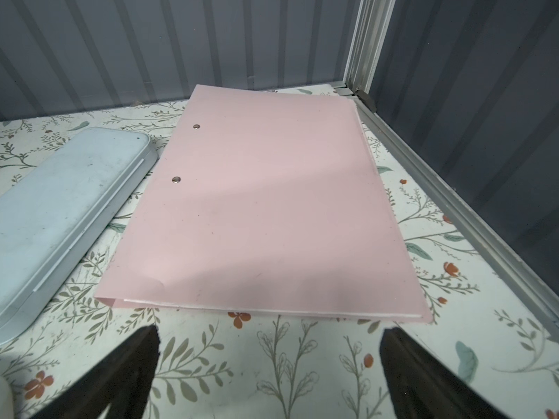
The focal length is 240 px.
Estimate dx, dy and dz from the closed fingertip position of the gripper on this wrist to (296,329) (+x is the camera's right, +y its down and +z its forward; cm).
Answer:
(1.4, 3.0, 7.1)

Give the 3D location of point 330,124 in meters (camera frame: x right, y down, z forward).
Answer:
(0.068, -0.108, 0.319)

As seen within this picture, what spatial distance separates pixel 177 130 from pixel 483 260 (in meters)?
0.33

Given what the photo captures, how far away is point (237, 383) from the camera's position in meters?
0.15

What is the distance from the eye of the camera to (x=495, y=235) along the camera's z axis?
0.28 metres

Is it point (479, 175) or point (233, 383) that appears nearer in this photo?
point (233, 383)

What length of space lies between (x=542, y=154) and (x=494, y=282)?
0.450 feet

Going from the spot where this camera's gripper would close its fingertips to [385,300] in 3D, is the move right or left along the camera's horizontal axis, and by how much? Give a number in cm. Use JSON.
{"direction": "right", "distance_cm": 8.1}

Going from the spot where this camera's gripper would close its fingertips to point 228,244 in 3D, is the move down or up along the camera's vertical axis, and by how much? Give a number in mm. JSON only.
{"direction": "up", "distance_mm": 22}

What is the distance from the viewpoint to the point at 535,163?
0.785 ft

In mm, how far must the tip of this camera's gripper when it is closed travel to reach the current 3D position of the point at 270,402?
74

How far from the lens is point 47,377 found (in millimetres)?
143

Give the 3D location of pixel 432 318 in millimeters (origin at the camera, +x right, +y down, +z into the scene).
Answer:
(109, 72, 173)

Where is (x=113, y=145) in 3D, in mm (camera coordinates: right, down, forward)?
(-175, -63, 241)

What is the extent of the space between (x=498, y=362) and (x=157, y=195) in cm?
28.2

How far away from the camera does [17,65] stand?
30.2 cm

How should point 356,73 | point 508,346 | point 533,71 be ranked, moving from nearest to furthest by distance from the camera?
1. point 508,346
2. point 533,71
3. point 356,73

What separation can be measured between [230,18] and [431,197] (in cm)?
34.4

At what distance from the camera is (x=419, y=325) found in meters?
0.17

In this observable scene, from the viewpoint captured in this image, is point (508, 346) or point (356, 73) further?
point (356, 73)

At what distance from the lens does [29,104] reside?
33.5cm

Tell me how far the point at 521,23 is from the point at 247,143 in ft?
0.94

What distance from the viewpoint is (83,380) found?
0.07 metres

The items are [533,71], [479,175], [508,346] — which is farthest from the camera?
[479,175]

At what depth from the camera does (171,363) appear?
0.497 ft

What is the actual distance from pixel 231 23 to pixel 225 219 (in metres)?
0.29

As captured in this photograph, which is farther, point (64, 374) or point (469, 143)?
point (469, 143)
